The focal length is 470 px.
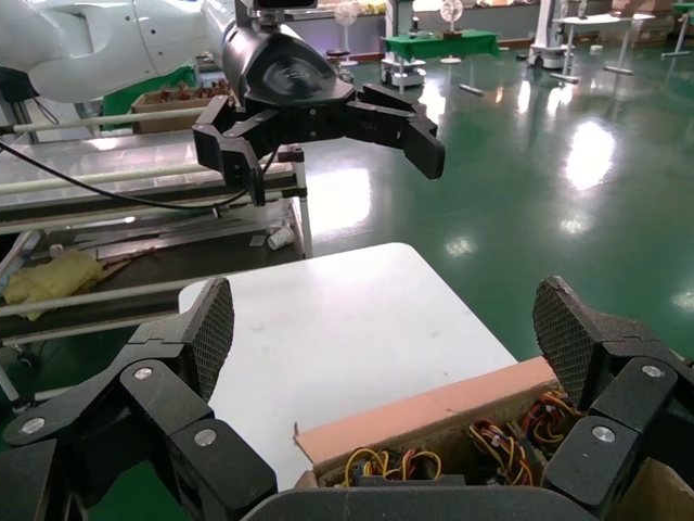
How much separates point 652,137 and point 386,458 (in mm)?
4265

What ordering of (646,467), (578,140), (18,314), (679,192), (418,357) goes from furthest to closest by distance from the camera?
(578,140)
(679,192)
(18,314)
(418,357)
(646,467)

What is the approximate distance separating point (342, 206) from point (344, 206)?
1.4 cm

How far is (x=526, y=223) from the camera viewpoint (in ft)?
8.83

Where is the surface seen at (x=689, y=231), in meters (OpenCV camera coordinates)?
(1.864, -0.156, 2.537)

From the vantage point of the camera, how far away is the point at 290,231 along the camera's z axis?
2063 mm

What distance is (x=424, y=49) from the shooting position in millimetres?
4832

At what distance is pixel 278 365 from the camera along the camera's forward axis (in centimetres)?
89.8

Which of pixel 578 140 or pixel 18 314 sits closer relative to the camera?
pixel 18 314

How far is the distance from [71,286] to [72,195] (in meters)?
0.42

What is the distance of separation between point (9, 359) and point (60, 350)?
0.20 metres

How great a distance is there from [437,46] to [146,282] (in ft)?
13.67

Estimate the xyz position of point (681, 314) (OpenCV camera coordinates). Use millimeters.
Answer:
(1438, 231, 1999)

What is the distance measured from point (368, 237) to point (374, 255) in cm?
144.7

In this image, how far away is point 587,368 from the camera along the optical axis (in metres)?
0.11

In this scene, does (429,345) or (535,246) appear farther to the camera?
(535,246)

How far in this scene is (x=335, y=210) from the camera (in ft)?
9.64

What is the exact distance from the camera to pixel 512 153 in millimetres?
3570

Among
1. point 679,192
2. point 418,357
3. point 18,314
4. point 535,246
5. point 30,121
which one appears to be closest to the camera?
point 418,357

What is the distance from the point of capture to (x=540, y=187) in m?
3.07

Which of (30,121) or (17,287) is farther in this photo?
(30,121)

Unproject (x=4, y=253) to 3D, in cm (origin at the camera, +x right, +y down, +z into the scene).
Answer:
(-141.4, -2.9, 195.1)

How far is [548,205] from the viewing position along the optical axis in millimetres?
2862
